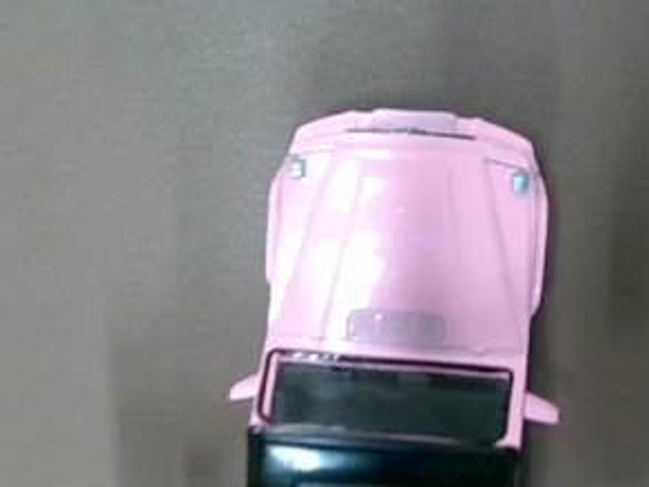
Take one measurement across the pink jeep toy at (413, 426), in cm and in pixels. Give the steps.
Physical size ≈ 4.3 cm
Opposite edges: (251, 428), (521, 425)
Size in the image = √((521 - 251)² + (428 - 425)²) = 270 px
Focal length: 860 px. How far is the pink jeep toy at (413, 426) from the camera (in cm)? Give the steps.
Distance from the camera = focal length · physical size / size in the image = 860 · 4.3 / 270 = 13.7 cm
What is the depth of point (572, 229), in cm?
17.7
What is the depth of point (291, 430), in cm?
13.5
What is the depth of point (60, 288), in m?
0.186
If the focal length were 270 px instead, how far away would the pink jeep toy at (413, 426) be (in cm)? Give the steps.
Distance from the camera = focal length · physical size / size in the image = 270 · 4.3 / 270 = 4.3 cm
